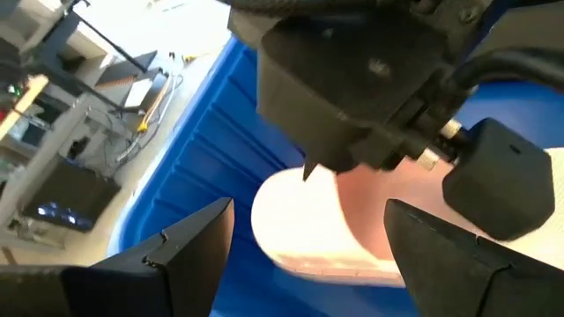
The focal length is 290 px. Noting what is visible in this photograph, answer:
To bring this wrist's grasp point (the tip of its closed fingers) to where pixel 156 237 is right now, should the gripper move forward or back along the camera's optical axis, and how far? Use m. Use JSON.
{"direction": "back", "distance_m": 0.039}

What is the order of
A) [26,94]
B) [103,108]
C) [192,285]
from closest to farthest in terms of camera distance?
[192,285], [26,94], [103,108]

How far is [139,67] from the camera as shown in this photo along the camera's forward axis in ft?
9.593

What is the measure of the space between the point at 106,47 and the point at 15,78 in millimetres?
2608

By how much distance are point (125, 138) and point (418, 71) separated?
117.66 inches

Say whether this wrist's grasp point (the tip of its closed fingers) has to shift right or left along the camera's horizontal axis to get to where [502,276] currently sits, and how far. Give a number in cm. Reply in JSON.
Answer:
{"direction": "right", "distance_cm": 3.3}

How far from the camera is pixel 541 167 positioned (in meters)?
0.116

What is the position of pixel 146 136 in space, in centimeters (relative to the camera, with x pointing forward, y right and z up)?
(258.7, -125.8, 22.3)

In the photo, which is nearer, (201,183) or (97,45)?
(201,183)

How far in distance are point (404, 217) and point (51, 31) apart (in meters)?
3.093

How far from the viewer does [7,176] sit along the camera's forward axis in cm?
214.3

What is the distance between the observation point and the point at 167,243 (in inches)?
2.63

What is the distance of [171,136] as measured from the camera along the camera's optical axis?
9.81 inches

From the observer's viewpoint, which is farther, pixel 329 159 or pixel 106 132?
pixel 106 132

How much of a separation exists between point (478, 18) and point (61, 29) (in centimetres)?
308.6

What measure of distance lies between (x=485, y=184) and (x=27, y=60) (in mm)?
3043

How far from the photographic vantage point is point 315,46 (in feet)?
0.314

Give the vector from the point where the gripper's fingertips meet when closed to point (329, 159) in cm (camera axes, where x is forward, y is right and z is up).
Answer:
(0.3, 0.7, 2.0)

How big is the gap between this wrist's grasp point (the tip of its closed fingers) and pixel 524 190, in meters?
0.086

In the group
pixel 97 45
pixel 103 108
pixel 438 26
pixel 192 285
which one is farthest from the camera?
pixel 97 45

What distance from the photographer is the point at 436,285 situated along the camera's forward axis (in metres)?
0.076

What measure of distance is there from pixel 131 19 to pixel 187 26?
5.360ft

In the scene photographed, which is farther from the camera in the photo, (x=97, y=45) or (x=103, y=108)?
(x=97, y=45)

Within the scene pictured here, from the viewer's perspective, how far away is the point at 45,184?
6.547ft

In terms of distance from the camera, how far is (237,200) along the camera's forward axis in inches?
11.44

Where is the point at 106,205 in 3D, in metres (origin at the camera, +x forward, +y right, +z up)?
(2.320, -1.466, -0.364)

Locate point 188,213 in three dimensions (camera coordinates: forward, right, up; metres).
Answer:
(0.253, -0.086, -0.047)
